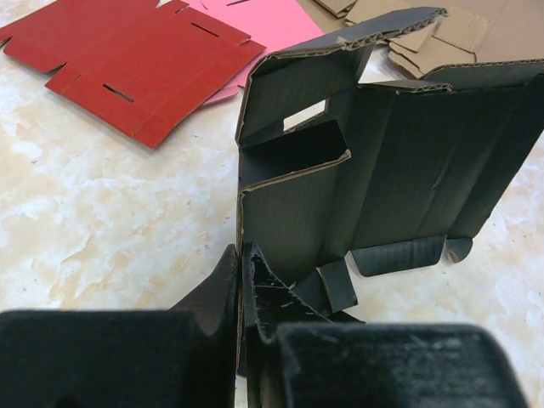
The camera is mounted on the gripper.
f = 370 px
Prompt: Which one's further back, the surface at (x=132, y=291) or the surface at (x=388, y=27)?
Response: surface at (x=132, y=291)

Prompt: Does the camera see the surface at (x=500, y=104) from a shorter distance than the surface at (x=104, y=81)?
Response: yes

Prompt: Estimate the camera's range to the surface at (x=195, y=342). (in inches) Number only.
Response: 1.4

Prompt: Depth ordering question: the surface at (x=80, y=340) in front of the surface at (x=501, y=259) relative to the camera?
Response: yes

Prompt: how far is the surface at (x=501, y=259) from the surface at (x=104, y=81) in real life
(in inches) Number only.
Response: 14.0

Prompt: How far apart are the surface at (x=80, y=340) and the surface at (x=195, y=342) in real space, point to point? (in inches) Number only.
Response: 0.4

